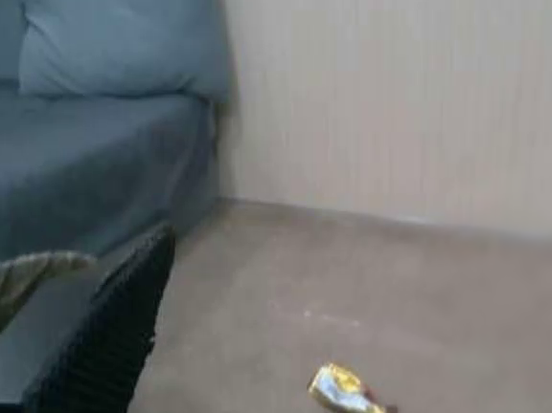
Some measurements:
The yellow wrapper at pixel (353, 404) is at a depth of 0.78 m.
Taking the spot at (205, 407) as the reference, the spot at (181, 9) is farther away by 0.50 m.
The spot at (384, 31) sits 1.26 m from the camera.
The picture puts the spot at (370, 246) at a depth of 1.27 m.
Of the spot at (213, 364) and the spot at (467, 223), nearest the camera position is the spot at (213, 364).
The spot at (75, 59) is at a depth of 1.44 m.
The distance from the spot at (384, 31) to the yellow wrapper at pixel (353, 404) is 0.79 m.
